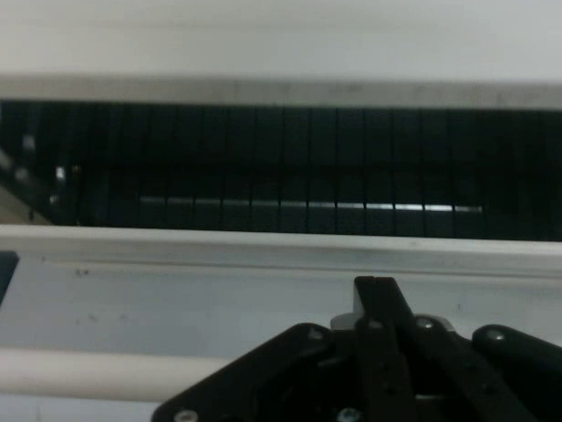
Prompt: Which object lies further away from the lens, the spot at pixel <62, 49> or the spot at pixel <160, 277>? Use a full sentence.
Response: Of the spot at pixel <62, 49> and the spot at pixel <160, 277>, the one farther from the camera is the spot at pixel <160, 277>.

Prompt: Which object lies further away from the lens, the spot at pixel <133, 50> or the spot at pixel <461, 182>? Use a full sentence.
Response: Of the spot at pixel <133, 50> and the spot at pixel <461, 182>, the one farther from the camera is the spot at pixel <461, 182>.

Prompt: Are the camera and the spot at pixel <118, 292> separated by more than 70 cm? Return a boolean.
Response: false

Prompt: Estimate depth: the spot at pixel <113, 137>. Use a full sentence.
Response: From the viewpoint of this photo, the spot at pixel <113, 137> is 48.2 cm away.

Prompt: Estimate, in the real 3D scene, the distance from the spot at pixel <133, 50> to the spot at pixel <461, 182>. Use a full sentence.
Response: The straight-line distance between the spot at pixel <133, 50> and the spot at pixel <461, 182> is 34.5 cm.

Prompt: Estimate the camera's range to the spot at pixel <150, 345>. Use a full sentence.
Response: The spot at pixel <150, 345> lies at roughly 45.5 cm from the camera.

